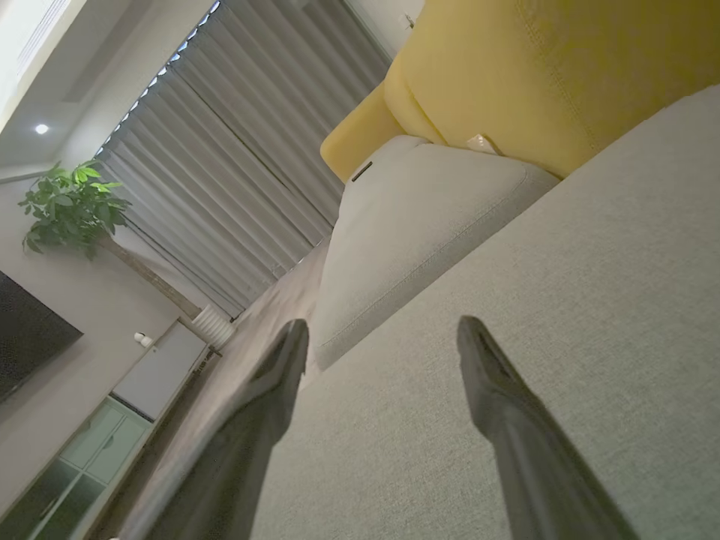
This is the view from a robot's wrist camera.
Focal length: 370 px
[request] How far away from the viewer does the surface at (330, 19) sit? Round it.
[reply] ~334 centimetres
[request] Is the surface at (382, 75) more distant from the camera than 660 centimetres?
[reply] No
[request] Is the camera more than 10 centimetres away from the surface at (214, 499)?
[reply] No
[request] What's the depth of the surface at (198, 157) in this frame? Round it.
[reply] ~374 centimetres
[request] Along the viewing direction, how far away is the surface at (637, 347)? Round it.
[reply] ~20 centimetres
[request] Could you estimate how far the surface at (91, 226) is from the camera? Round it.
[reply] ~321 centimetres
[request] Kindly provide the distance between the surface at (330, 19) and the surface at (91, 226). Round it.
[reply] ~269 centimetres
